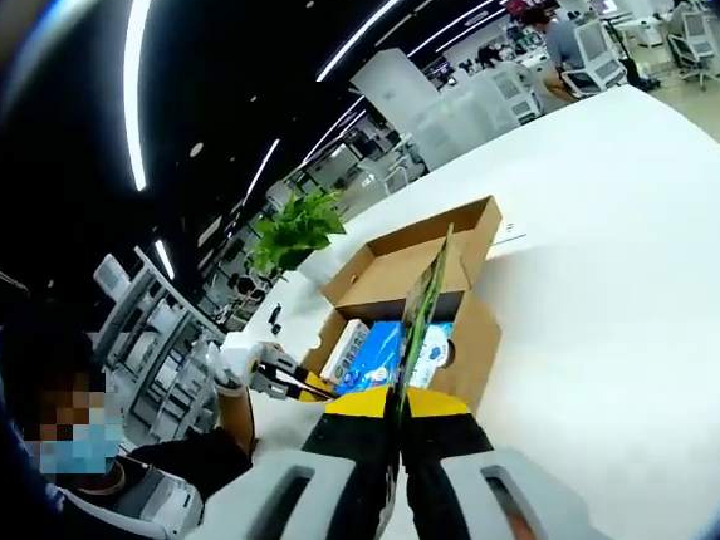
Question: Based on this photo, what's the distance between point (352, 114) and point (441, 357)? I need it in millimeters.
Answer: about 5675 millimeters

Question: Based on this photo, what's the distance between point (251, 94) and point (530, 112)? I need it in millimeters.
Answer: about 3439 millimeters

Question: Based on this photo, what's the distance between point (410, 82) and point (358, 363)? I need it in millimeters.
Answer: about 5526 millimeters

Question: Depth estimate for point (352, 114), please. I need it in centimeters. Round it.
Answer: about 485 centimeters

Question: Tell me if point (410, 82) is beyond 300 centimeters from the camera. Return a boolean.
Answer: true

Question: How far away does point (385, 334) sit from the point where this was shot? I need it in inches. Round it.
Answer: about 15 inches

